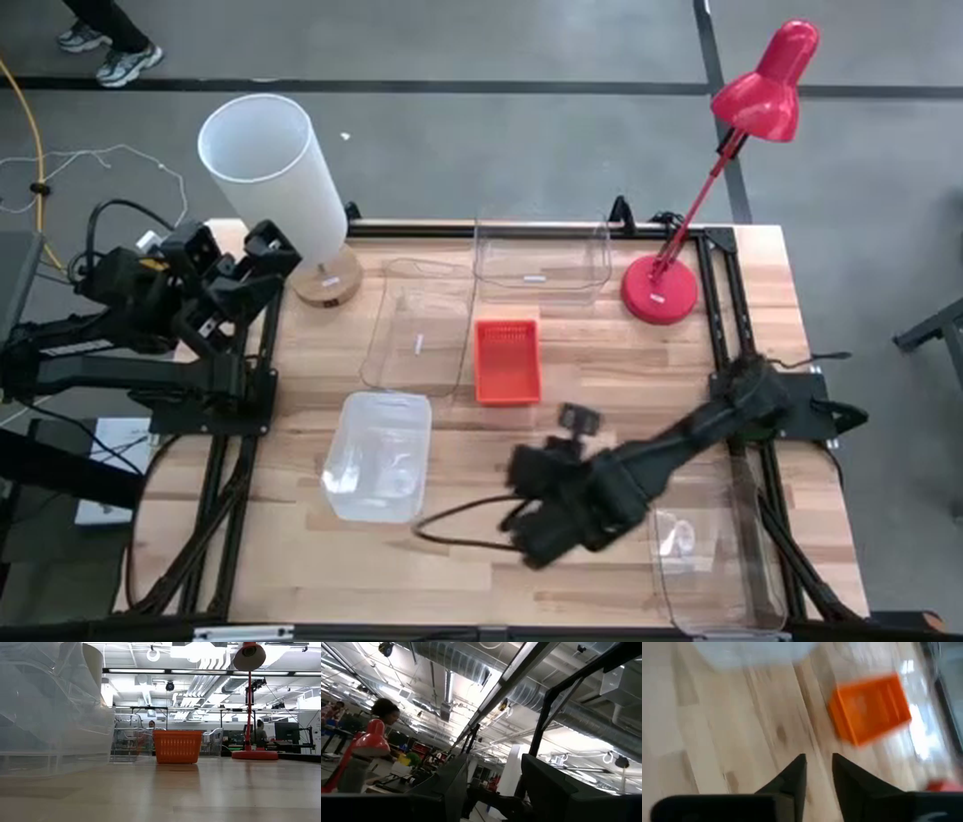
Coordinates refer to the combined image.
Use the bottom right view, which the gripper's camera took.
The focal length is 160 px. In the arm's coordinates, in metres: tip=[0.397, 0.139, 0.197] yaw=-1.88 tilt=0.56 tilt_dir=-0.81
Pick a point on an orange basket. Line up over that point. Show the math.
Orange basket: pixel (870, 707)
Going straight down, the gripper lands at: (780, 754)
Offset right in the picture ~ 0.203 m
Offset up in the picture ~ 0.107 m
Picture right, in the arm's axes = (cos(yaw), sin(yaw)) = (cos(-1.88), sin(-1.88)) = (-0.304, -0.953)
Picture up, in the arm's axes = (-sin(yaw), cos(yaw)) = (0.953, -0.304)
Move = offset right * picture right + offset up * picture up = 0.203 * (-0.304, -0.953) + 0.107 * (0.953, -0.304) = (0.040, -0.226) m
Target = tip + move = (0.397, 0.139) + (0.040, -0.226) = (0.437, -0.087) m
Length of the move = sqrt(0.040**2 + (-0.226)**2) = 0.230 m
Already lined up (within 0.02 m)? 0.230 >= 0.02, so no
